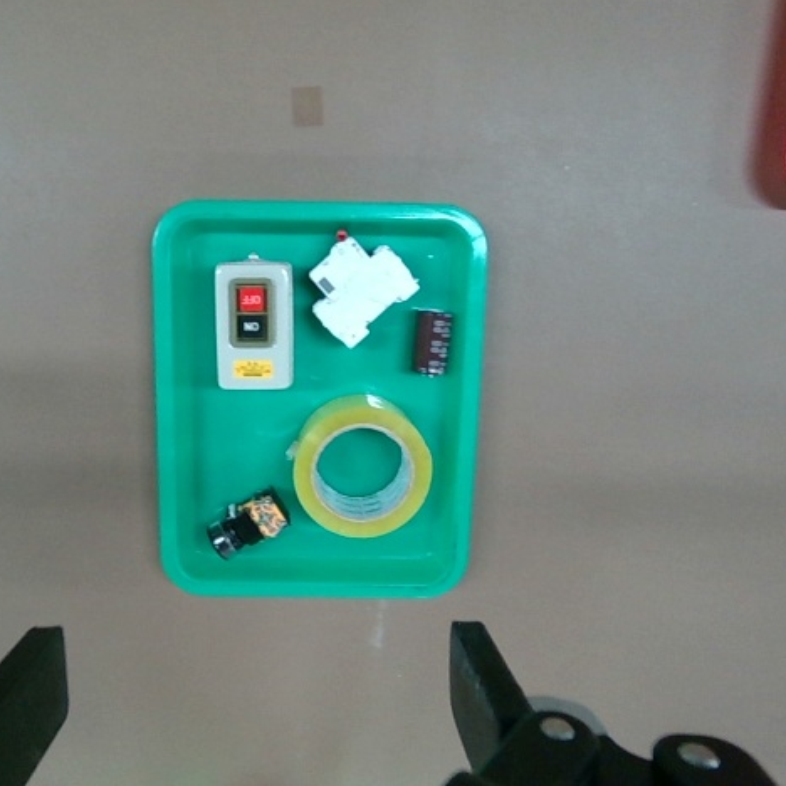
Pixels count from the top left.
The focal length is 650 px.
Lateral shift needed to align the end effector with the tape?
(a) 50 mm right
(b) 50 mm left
a
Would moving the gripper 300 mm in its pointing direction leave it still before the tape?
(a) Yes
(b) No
a
